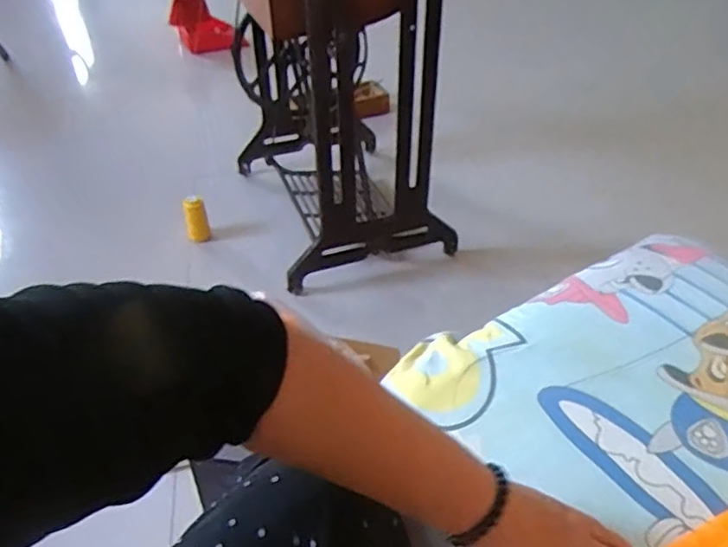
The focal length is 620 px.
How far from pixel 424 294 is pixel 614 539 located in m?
0.92

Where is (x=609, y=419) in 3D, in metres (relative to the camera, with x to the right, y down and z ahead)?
(0.222, 0.132, 0.556)

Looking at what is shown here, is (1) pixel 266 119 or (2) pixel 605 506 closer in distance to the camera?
(2) pixel 605 506

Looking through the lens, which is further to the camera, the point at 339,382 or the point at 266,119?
the point at 266,119

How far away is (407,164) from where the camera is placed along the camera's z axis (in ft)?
4.03

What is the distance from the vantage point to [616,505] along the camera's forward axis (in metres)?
0.50

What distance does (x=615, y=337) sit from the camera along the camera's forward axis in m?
0.63

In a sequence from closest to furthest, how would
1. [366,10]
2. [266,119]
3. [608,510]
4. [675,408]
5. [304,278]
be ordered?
[608,510] → [675,408] → [366,10] → [304,278] → [266,119]

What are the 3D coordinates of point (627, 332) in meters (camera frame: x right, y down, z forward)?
(0.273, 0.061, 0.638)

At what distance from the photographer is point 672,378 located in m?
0.59

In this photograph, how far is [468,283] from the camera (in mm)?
1372

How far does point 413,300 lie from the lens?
1.37 m

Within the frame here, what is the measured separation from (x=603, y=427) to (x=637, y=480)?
5.3 cm

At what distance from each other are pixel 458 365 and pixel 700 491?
230 mm

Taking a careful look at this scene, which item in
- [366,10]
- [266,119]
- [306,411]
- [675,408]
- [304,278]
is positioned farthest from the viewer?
[266,119]

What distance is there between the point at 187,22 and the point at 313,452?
214.8 centimetres

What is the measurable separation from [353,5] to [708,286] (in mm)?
651

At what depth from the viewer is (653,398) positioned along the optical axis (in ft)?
1.88

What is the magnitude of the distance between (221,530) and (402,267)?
0.98 m

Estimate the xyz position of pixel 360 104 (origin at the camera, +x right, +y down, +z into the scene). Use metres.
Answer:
(-0.012, -0.520, 1.893)

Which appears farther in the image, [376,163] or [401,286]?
[376,163]

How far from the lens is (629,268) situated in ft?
2.35

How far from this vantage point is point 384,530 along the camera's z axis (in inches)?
18.85
